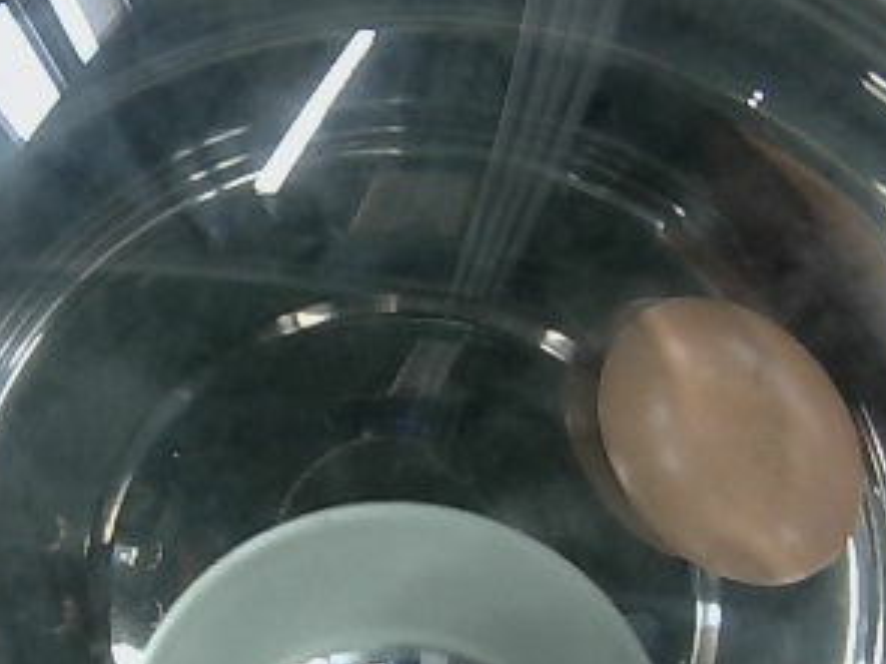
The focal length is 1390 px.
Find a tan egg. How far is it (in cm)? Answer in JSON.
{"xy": [731, 443], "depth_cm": 24.2}
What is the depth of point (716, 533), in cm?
25.0
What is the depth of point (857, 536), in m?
0.25
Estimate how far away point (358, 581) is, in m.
0.15
